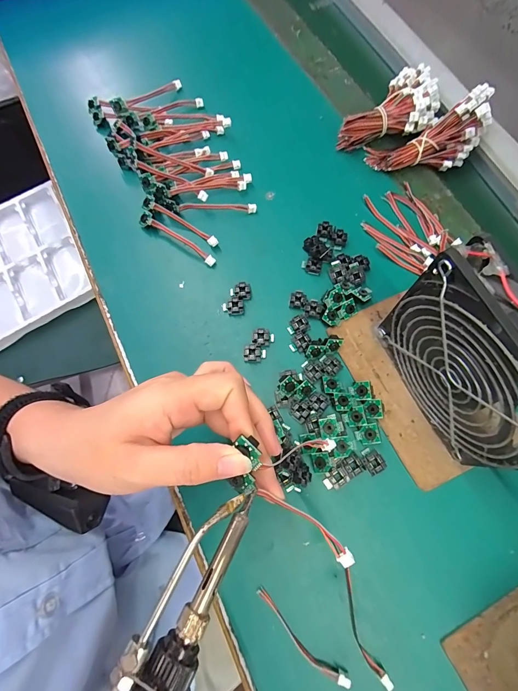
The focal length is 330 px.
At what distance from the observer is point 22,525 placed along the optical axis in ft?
0.758

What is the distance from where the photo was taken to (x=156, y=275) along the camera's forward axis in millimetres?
315

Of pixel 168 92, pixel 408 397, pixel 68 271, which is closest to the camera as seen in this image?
pixel 408 397

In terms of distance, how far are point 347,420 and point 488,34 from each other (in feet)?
1.628

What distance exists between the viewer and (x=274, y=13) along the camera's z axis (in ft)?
1.376

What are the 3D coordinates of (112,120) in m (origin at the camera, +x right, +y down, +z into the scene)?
(-0.160, -0.246, 0.360)

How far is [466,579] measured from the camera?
8.87 inches

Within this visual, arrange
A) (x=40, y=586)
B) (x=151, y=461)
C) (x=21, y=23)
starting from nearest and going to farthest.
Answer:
(x=151, y=461), (x=40, y=586), (x=21, y=23)

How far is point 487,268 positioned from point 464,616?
8.92 inches

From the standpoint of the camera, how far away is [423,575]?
0.227 m

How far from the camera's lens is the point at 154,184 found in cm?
31.4

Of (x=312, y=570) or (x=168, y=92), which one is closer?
(x=312, y=570)

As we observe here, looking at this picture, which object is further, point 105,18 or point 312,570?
point 105,18

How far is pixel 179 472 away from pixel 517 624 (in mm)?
236

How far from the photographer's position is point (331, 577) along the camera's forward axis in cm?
23.0

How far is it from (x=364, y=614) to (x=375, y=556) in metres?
0.036

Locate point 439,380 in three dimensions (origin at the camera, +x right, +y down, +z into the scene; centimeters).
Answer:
(11.9, 2.3, 21.7)

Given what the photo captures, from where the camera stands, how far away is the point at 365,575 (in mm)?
229

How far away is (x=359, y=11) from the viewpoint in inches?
16.23

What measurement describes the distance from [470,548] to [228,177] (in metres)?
0.369

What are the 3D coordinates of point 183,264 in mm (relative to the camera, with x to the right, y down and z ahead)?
(-71, -77, 312)

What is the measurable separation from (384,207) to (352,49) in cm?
26.3

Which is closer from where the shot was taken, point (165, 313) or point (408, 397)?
point (408, 397)
